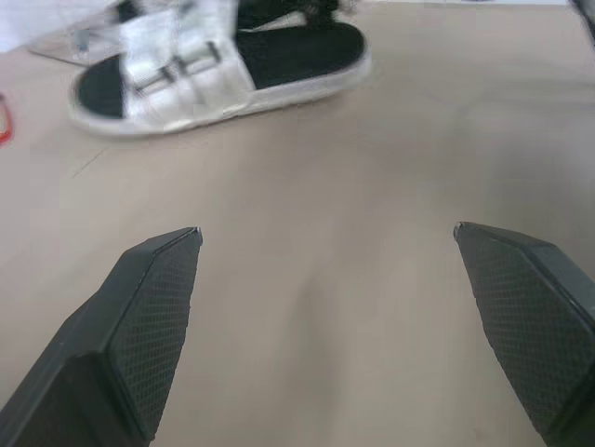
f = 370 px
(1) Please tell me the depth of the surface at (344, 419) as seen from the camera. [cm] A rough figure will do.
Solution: Estimated at 15 cm.
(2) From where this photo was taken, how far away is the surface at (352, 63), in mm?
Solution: The surface at (352, 63) sits about 311 mm away.
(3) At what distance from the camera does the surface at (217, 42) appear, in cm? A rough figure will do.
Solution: Roughly 27 cm from the viewpoint.
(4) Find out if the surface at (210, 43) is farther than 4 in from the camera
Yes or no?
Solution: yes
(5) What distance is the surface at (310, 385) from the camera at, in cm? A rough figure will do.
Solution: The camera is 16 cm from the surface at (310, 385).
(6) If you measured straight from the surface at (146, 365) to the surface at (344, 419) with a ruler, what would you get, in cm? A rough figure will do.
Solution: It comes to 11 cm.
